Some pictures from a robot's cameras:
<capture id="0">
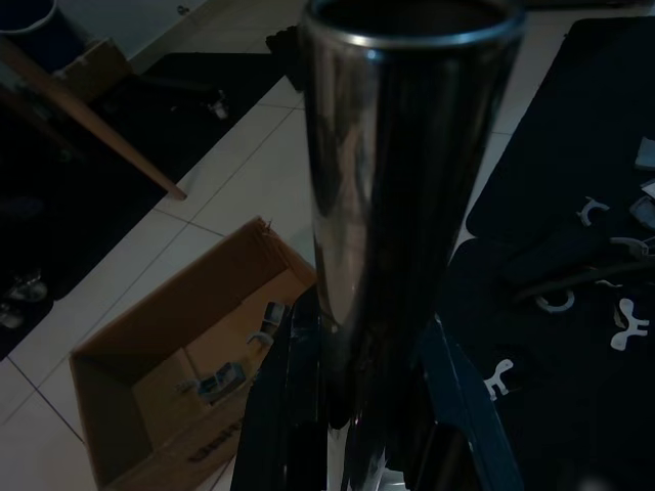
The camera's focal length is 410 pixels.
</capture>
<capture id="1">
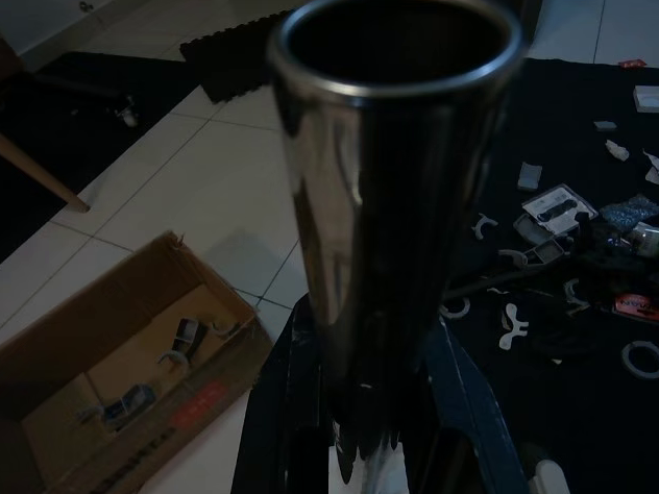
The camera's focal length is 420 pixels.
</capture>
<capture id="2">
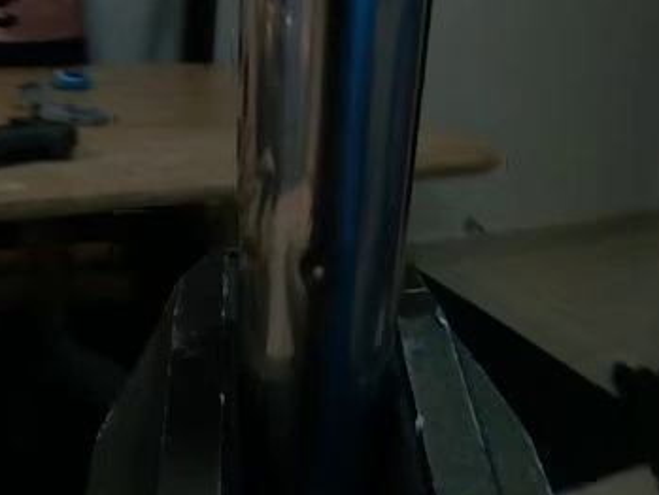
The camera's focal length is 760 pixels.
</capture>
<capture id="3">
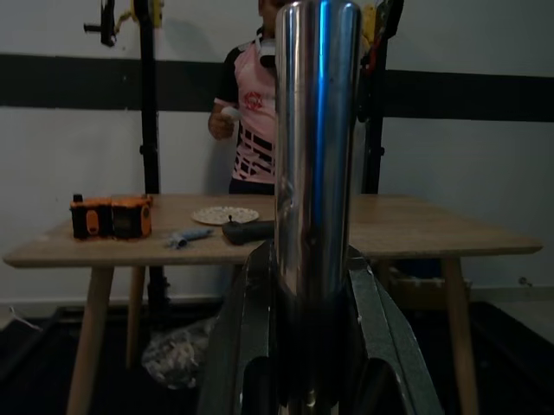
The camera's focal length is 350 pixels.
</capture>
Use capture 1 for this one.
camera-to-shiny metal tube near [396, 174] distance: 0.053 meters
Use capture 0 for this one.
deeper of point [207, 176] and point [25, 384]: point [207, 176]
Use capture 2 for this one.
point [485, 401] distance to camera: 0.075 meters
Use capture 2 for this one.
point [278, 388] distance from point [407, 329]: 0.016 meters
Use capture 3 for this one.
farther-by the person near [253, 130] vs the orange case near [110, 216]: 0.474 meters
